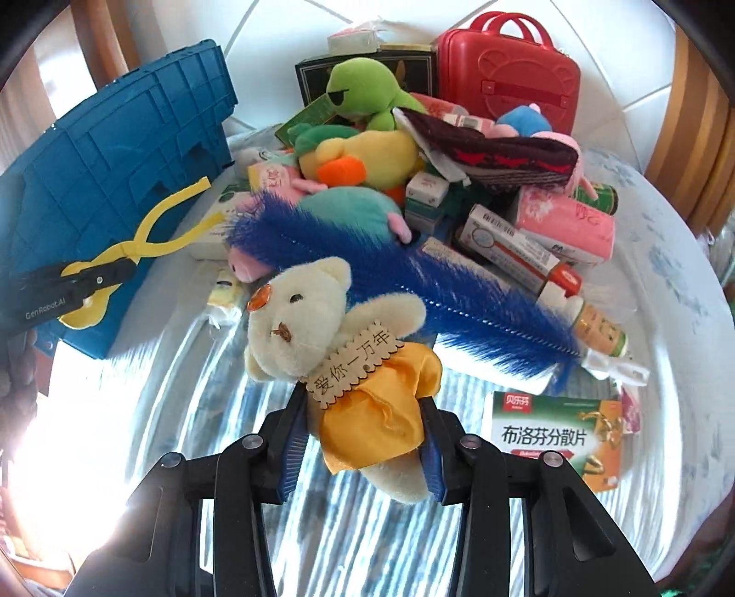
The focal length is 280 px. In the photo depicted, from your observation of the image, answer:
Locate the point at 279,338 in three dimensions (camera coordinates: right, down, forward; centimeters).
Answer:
(-3.0, 0.9, 10.0)

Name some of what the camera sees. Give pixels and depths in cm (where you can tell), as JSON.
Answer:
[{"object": "small cream teddy bear", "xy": [299, 312], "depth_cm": 10.1}, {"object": "clip", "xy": [142, 235], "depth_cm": 18.7}, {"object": "blue crate", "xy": [115, 152]}]

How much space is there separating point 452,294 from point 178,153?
44.9 cm

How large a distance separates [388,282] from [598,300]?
25.1cm

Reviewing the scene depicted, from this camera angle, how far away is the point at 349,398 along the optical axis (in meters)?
0.097

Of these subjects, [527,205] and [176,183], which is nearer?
[527,205]

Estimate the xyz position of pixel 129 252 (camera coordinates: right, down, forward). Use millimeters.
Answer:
(-198, -52, 178)

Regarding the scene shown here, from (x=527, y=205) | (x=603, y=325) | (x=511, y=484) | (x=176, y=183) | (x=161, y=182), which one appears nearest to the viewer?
(x=511, y=484)

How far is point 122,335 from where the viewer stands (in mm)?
311

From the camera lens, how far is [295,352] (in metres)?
0.099

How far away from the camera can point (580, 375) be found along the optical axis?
0.692 ft

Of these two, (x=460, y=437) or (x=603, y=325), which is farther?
(x=603, y=325)

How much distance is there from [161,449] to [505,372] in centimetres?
33.9

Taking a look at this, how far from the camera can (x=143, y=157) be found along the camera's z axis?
0.263 m

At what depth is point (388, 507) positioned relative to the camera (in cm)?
18.4

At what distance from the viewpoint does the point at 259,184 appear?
0.336 m

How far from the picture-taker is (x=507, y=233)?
24.0cm

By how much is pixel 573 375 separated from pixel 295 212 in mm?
305
